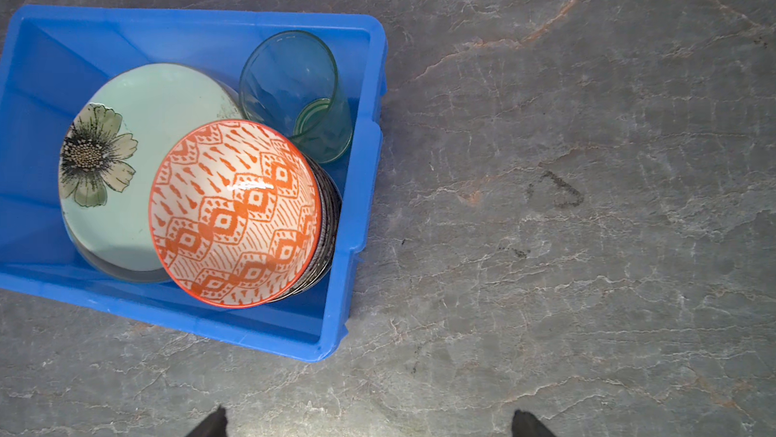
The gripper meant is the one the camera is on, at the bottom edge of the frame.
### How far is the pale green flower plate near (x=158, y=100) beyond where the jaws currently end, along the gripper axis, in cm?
30.9

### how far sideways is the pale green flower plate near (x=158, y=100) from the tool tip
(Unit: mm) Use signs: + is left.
+216

